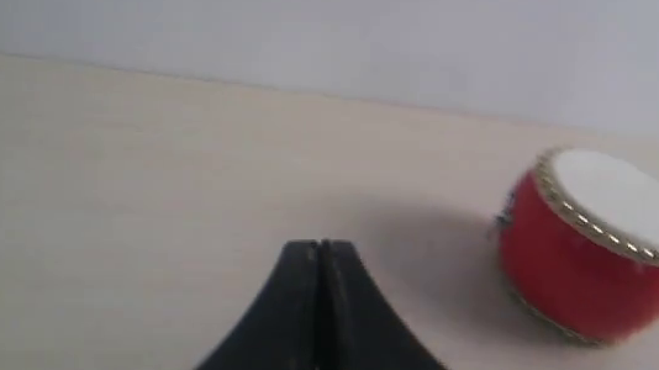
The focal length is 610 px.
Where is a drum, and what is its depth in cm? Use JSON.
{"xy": [592, 254], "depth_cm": 43.0}
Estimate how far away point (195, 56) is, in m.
0.646
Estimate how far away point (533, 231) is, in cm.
46.0
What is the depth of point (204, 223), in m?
0.486
